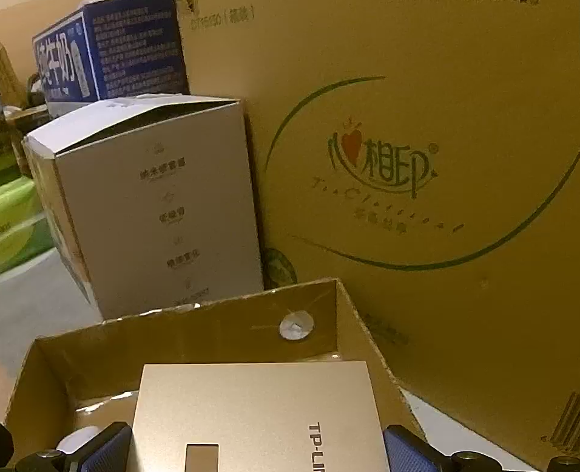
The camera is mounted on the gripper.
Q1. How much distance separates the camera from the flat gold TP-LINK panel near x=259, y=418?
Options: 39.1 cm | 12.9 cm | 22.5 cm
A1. 12.9 cm

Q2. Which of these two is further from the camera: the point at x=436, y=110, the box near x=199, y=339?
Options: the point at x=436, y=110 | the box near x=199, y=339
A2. the box near x=199, y=339

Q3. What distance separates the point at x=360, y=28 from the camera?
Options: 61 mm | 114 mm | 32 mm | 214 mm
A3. 214 mm

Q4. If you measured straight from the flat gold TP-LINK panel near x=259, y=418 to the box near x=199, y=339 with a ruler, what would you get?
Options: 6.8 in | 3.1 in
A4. 6.8 in

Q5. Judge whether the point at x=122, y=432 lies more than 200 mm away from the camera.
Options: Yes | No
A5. No

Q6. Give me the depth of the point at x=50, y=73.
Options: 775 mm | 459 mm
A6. 459 mm

